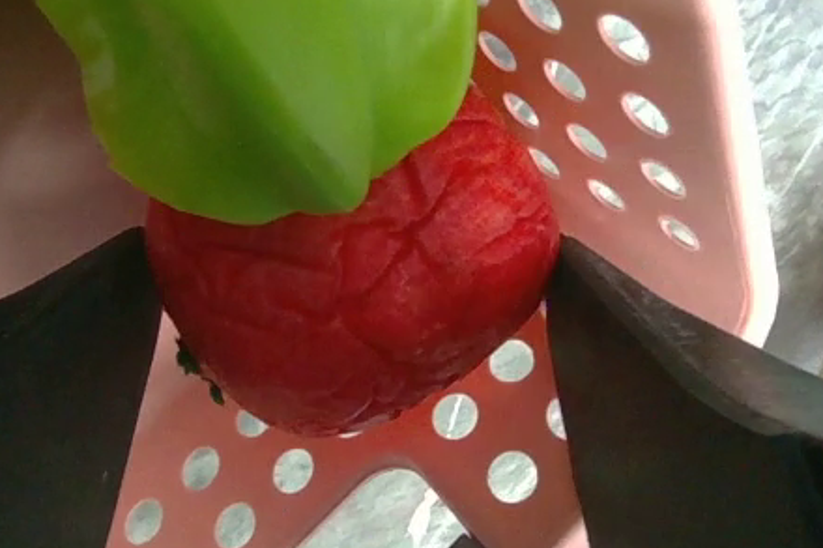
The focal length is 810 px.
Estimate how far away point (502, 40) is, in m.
0.129
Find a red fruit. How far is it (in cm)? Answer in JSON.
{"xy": [352, 290], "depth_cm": 10.7}
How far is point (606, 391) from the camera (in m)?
0.107
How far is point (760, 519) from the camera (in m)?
0.064
